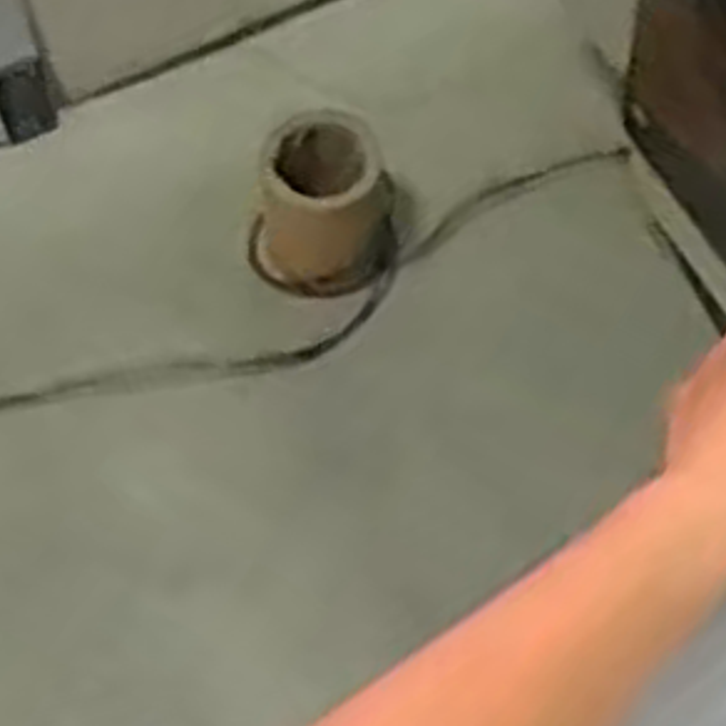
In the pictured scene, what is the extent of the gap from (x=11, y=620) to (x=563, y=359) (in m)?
0.496

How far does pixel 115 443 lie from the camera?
1408mm

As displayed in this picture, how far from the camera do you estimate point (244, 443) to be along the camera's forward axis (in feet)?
4.694

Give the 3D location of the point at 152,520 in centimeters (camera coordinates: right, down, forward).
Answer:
(-17.3, 12.9, 142.0)

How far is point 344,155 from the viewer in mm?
1393

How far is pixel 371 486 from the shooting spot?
4.722 feet

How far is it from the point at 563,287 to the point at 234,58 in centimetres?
39.0

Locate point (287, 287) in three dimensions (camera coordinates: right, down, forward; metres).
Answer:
(-0.064, -0.065, 1.451)

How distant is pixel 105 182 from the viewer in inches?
62.56

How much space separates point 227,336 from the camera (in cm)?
146.0

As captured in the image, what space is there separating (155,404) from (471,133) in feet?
1.435

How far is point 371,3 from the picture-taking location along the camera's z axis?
157.2cm

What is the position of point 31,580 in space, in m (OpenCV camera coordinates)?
(-0.269, 0.175, 1.402)

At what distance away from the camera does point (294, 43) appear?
5.188ft

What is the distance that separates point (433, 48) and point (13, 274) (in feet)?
1.456

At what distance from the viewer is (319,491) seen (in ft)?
4.717
